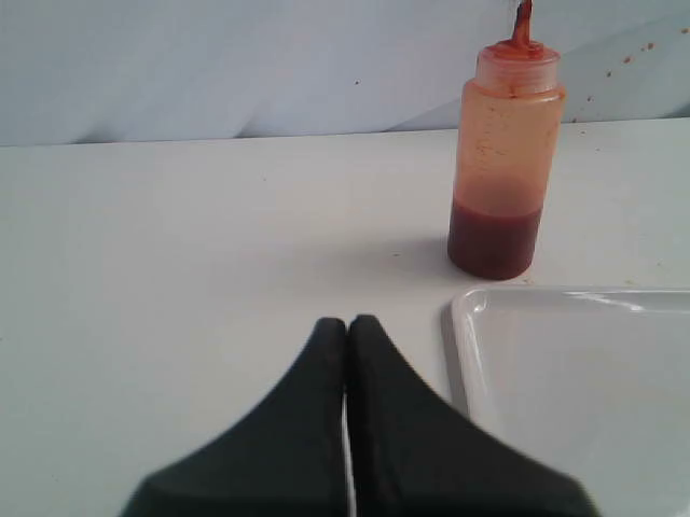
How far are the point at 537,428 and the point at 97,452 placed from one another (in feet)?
0.865

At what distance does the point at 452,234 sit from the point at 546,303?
92 millimetres

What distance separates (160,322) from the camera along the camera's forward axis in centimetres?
41.4

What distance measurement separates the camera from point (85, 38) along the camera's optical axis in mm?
620

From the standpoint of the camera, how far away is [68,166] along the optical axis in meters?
0.660

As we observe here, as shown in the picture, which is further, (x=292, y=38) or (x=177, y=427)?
(x=292, y=38)

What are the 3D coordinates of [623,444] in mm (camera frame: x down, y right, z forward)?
(121, 161, 309)

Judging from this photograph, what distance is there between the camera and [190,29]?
62.1 cm

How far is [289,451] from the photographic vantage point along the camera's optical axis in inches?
2.72

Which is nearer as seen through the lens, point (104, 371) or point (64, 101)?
point (104, 371)

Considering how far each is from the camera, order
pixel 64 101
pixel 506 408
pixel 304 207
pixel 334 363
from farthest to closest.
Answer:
pixel 64 101, pixel 304 207, pixel 506 408, pixel 334 363

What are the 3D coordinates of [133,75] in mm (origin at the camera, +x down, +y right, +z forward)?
(-194, -256, 651)

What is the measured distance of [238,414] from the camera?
13.34 inches

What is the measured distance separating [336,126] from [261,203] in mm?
199

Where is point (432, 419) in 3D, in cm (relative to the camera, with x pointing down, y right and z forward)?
(2.7, 1.3, 7.8)

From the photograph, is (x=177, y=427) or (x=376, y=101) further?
(x=376, y=101)

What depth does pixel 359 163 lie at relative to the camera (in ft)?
2.106

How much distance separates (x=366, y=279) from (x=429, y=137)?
31.4 cm

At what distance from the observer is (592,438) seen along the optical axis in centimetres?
31.3

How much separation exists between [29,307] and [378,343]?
1.380ft

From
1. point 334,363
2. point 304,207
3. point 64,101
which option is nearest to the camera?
point 334,363

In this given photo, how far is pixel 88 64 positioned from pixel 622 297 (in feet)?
2.030

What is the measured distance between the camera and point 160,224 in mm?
538
